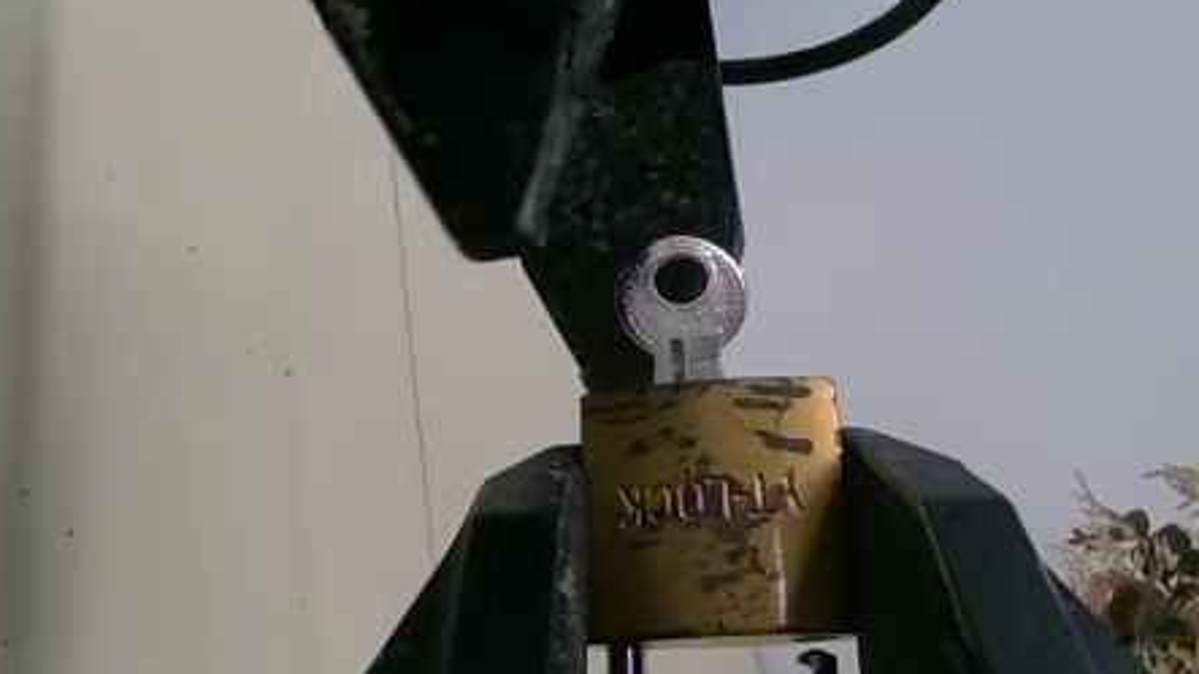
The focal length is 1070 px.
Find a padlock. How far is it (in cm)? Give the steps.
Location: (713, 477)
Endpoints: (582, 446), (836, 434)
Apparent span = sqrt((836 - 582)^2 + (446 - 434)^2) = 254 px
True span ≈ 2.3 cm
Distance = focal length * true span / apparent span = 1070 * 2.3 / 254 = 9.7 cm
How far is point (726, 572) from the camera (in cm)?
9.0
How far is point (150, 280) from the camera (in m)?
0.240
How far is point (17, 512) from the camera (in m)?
0.182
